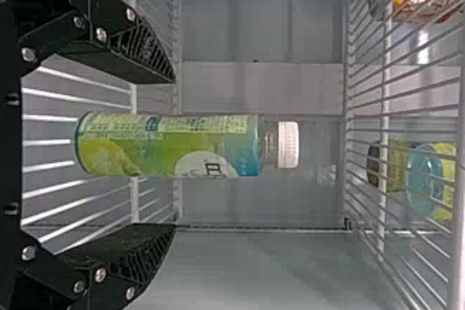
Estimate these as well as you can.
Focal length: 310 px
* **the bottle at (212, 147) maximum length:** 17.7 centimetres
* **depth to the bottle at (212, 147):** 24.3 centimetres
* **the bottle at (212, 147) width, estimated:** 5.2 centimetres
